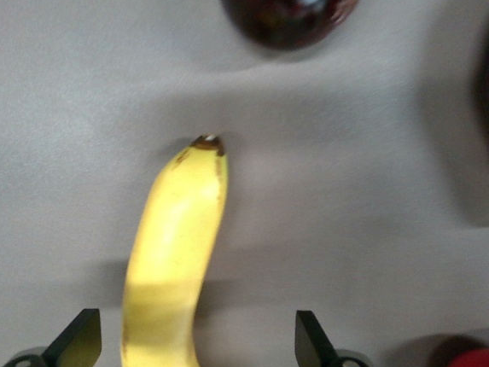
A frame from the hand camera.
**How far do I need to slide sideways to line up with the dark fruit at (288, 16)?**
3.5 cm right

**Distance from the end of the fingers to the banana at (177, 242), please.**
Roughly 4.8 cm

